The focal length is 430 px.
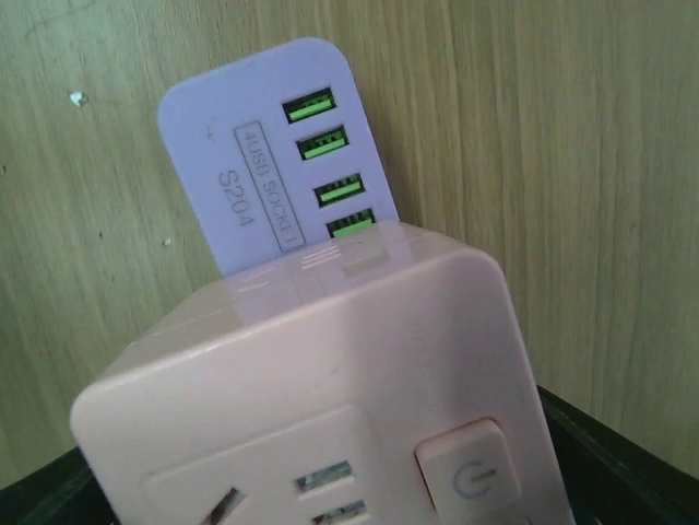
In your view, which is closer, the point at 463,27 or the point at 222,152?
the point at 222,152

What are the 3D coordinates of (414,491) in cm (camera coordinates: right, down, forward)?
(0.9, 3.3, 6.1)

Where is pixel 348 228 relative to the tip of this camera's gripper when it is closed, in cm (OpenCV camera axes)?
(-0.1, -4.2, 1.2)

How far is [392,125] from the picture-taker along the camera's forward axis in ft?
0.445

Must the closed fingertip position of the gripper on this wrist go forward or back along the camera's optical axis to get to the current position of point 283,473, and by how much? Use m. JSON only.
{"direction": "back", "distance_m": 0.037}

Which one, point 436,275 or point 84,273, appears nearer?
point 436,275

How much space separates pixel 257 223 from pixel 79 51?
7.9cm

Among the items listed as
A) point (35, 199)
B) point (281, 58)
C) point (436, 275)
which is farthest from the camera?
point (35, 199)

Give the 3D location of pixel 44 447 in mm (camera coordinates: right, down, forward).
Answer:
(-108, 65, 149)

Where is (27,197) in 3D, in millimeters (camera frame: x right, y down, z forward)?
(-100, -21, 131)

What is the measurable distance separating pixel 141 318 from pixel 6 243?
0.153 ft

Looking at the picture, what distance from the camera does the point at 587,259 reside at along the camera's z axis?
152 millimetres

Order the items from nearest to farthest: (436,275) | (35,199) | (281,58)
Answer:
(436,275)
(281,58)
(35,199)

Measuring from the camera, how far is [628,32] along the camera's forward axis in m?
0.136

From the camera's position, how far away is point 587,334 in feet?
0.519

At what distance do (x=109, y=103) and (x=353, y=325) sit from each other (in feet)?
0.380

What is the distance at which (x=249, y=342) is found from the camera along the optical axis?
5.6cm

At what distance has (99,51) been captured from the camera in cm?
12.4

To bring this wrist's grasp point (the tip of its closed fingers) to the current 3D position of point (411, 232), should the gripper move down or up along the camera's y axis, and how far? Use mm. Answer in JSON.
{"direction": "up", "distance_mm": 39}

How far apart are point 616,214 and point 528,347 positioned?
0.056m

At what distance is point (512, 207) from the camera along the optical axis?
145 mm

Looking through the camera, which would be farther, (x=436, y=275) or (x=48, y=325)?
(x=48, y=325)

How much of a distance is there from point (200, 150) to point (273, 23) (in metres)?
0.053

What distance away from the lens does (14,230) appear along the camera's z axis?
132mm

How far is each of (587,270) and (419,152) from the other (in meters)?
0.075

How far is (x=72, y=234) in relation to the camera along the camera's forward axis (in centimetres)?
13.4

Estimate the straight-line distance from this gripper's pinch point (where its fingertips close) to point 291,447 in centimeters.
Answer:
4.0
